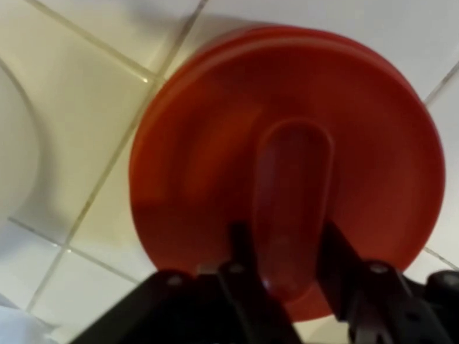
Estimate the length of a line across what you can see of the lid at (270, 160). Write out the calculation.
Physical span ≈ 12.0 cm
Edges: (146, 112), (434, 223)
Span in pixels = √((434 − 146)² + (223 − 112)²) = 309 px
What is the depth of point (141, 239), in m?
0.17
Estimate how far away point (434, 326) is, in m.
0.09
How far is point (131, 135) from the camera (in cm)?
21.5
